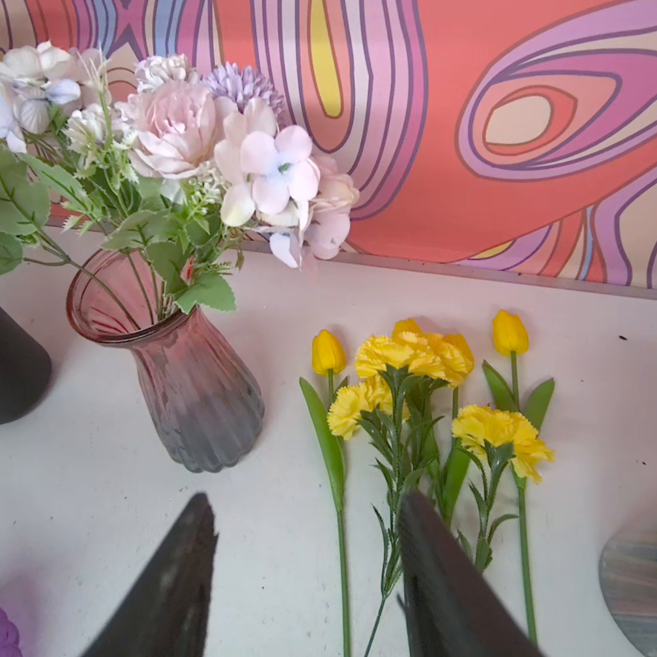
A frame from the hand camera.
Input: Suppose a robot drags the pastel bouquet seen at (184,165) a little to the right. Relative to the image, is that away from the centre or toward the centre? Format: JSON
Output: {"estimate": "toward the centre"}
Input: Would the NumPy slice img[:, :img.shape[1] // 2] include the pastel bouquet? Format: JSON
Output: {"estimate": "yes"}
